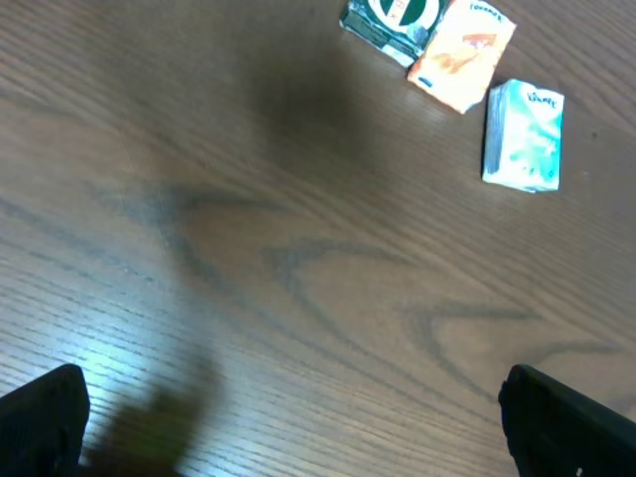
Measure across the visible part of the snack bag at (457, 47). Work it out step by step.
True size ≈ 5.2 cm
Edge pixels: (433, 34), (494, 69)
Size in pixels = √((494 - 433)² + (69 - 34)²) = 70 px
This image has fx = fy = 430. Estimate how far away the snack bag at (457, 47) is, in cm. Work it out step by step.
Distance = focal length · true size / size in pixels = 430 · 5.2 / 70 = 31.9 cm
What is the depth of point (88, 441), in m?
0.249
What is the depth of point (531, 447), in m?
0.082
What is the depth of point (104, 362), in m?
0.254
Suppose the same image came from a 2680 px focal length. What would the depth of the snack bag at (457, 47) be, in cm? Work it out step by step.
Distance = focal length · true size / size in pixels = 2680 · 5.2 / 70 = 199.1 cm
